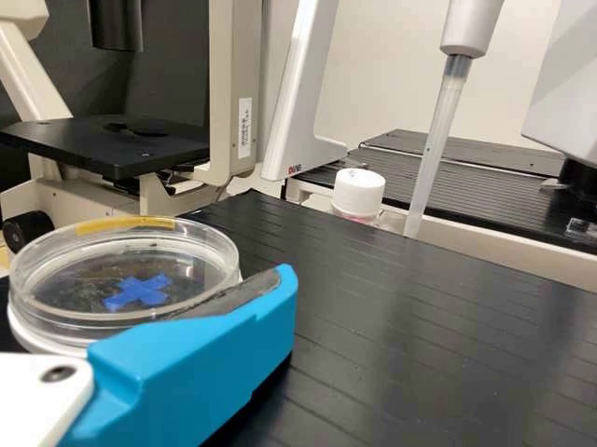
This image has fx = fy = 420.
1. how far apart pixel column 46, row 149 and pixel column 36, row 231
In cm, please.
10.4 cm
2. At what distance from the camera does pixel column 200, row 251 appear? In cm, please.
20.3 cm
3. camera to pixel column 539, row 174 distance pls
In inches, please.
20.7 in
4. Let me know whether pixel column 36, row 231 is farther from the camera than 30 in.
No
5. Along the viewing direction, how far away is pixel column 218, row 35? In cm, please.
31.1 cm
